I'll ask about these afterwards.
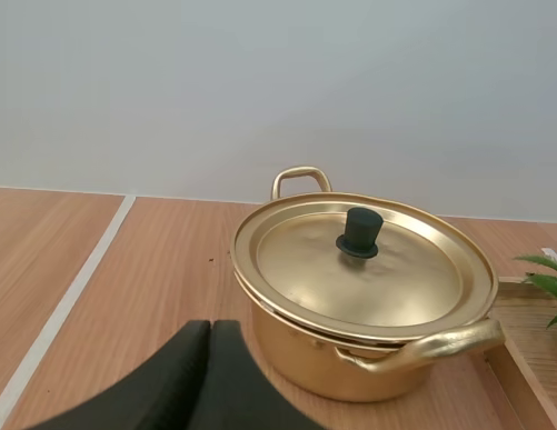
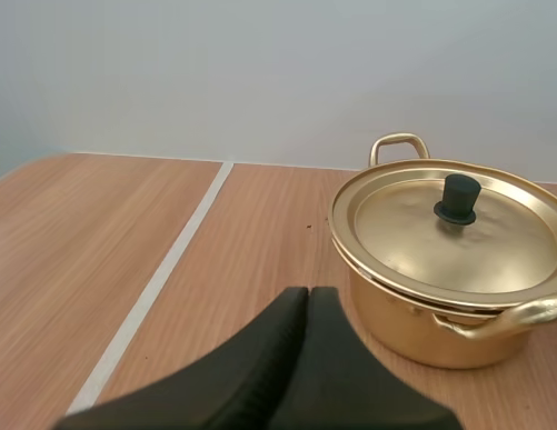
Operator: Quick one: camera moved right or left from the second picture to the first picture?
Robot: right
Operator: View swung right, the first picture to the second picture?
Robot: no
